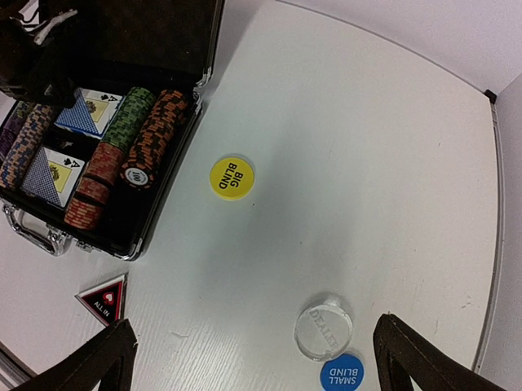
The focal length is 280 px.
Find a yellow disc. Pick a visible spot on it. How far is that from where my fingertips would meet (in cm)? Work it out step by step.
Where the fingertips would meet: pixel (253, 338), depth ≈ 9.3 cm
Yellow disc: pixel (232, 177), depth ≈ 31.5 cm
Forward = object depth - fingertip depth = 31.5 - 9.3 = 22.2 cm
Right of the fingertips ≈ -2.5 cm
Down from the fingertips ≈ -7.3 cm
Total distance = √(forward² + right² + down²) = √(22.2² + (-2.5)² + (-7.3)²) = 23.5 cm
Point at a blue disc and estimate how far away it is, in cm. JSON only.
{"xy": [341, 373], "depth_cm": 25.0}
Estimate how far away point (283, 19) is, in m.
0.424
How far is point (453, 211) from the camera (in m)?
0.324
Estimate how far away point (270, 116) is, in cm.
35.1
